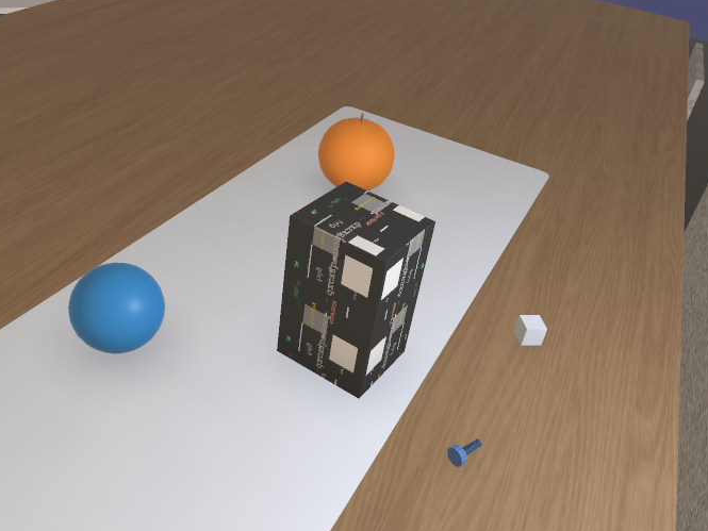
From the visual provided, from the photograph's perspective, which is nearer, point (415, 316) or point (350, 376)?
point (350, 376)

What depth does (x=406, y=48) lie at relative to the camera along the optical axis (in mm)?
1191

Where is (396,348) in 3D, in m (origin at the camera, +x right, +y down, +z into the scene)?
(0.033, 0.065, 0.543)

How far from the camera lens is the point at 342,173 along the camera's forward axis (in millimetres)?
725

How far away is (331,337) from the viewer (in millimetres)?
503

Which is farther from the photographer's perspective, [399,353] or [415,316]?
[415,316]

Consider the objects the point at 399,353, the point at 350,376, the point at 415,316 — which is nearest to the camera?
the point at 350,376

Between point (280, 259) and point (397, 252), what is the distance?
0.215 meters

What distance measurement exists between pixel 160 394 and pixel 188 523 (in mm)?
107

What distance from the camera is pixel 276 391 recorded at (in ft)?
1.681

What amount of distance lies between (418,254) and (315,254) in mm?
74

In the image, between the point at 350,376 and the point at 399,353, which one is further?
the point at 399,353

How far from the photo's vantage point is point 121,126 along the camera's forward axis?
81.8 centimetres

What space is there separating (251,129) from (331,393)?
443mm

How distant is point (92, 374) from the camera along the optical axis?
502 mm

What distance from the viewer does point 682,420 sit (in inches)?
50.53

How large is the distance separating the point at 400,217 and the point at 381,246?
42mm

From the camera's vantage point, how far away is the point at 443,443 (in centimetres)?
49.4

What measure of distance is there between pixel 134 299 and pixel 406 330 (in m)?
0.204

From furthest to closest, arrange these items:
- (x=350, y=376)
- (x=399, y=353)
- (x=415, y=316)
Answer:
(x=415, y=316) > (x=399, y=353) > (x=350, y=376)

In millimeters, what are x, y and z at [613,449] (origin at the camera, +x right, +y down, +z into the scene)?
(192, 136, 511)

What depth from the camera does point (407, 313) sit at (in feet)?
1.730

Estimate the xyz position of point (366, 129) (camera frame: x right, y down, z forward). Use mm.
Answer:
(13, -142, 724)
